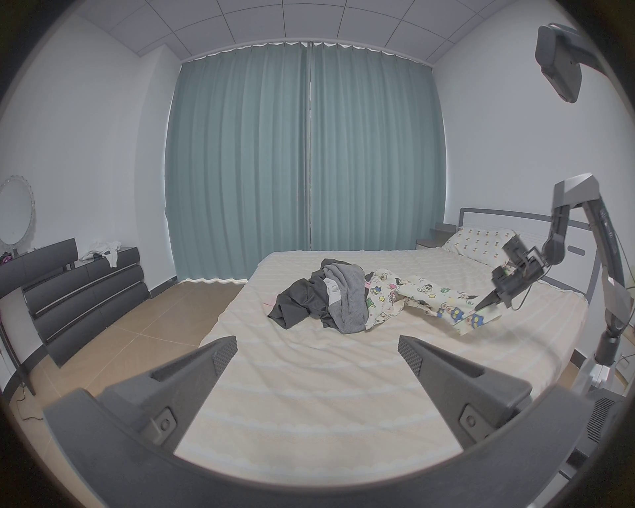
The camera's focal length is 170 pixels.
* **lens-to-point at (x=389, y=137) distance:** 154 centimetres
* **distance from camera to the point at (x=460, y=173):** 144 centimetres
* **the point at (x=267, y=344) distance from viewpoint:** 42 centimetres
* **range to the point at (x=395, y=112):** 147 centimetres
* **camera range to the point at (x=249, y=116):** 139 centimetres
* **depth reading for the point at (x=374, y=225):** 176 centimetres
* **the point at (x=217, y=182) depth from viewpoint:** 154 centimetres
